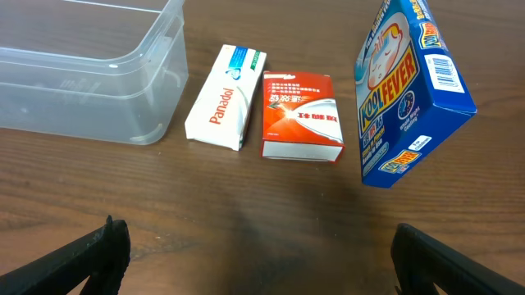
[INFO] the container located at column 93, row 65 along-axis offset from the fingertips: 10.2 cm
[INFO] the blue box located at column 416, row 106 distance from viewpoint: 17.5 cm
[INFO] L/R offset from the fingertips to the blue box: right 10.3 cm
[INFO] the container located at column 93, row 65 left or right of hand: left
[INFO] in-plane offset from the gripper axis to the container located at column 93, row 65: left 10.7 cm, up 4.8 cm
